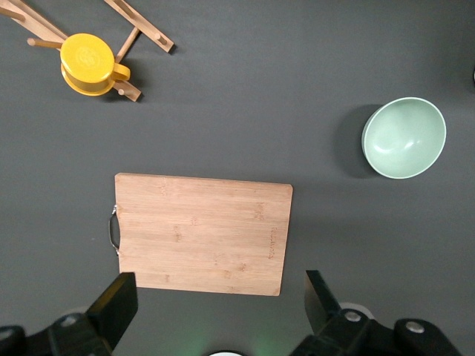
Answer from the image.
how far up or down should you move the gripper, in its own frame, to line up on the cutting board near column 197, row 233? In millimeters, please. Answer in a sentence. It's 75 mm down in the gripper's frame.
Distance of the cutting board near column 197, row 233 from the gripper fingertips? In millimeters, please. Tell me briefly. 402 mm, roughly.
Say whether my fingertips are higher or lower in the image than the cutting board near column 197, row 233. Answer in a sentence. In the image, the fingertips appear lower than the cutting board near column 197, row 233.
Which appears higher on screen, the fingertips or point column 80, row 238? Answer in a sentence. Point column 80, row 238 is higher in the photo.
